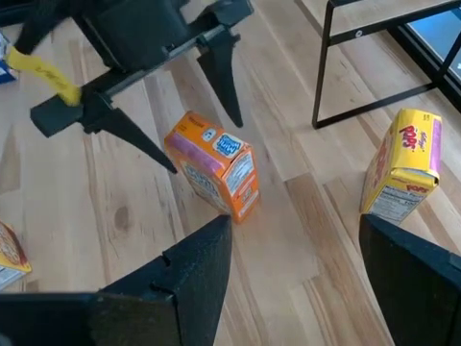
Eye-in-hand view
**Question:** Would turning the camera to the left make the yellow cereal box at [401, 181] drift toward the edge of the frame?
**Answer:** yes

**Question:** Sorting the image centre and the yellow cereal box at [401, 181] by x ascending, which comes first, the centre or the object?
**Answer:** the centre

